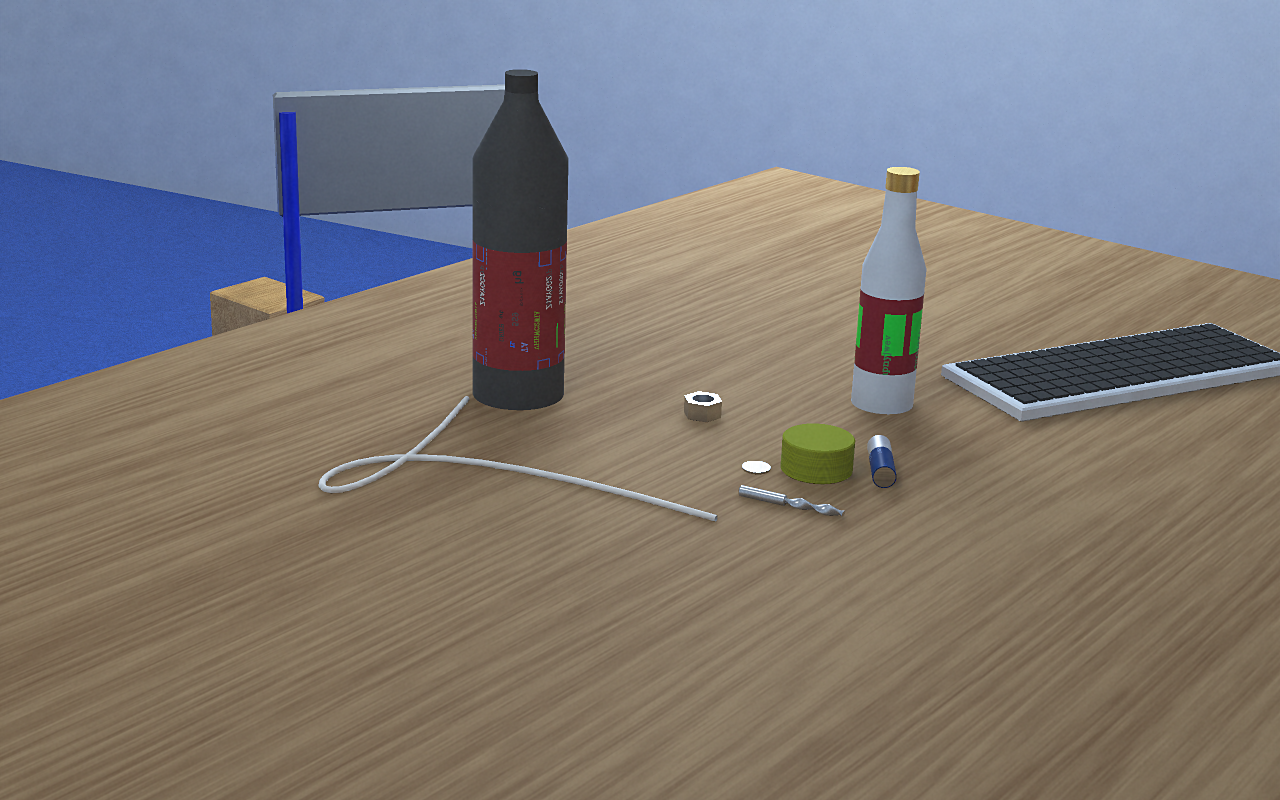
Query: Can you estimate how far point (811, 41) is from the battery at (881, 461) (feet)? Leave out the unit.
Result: 9.9
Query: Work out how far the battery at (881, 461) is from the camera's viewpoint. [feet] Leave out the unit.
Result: 5.1
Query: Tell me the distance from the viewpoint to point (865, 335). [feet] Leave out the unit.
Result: 5.6
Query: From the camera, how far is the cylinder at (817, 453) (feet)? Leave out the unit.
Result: 5.1
